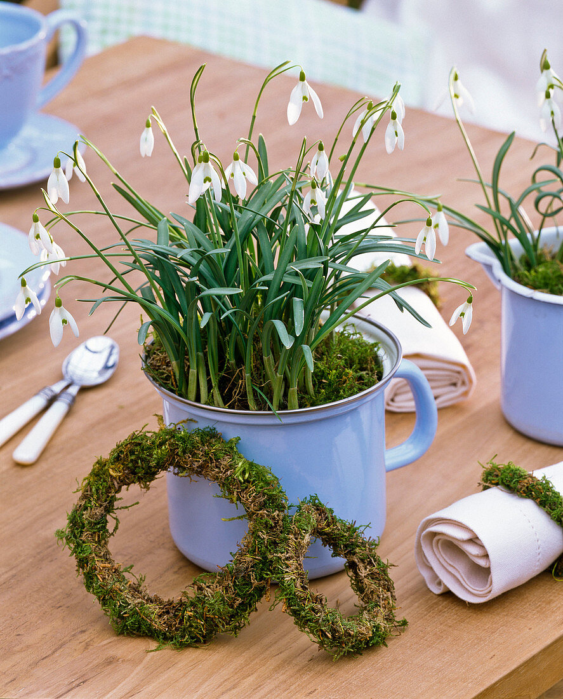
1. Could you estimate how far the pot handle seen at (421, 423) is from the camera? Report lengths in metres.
Looks like 0.69 m.
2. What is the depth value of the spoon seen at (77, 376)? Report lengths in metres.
The depth is 0.81 m.
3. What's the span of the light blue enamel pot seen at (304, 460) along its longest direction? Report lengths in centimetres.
Estimated 14 cm.
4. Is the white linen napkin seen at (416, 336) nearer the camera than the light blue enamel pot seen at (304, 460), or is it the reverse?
That would be the light blue enamel pot.
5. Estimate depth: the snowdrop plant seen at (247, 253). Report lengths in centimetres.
I'd say 62 cm.
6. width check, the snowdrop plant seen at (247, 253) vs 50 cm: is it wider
no
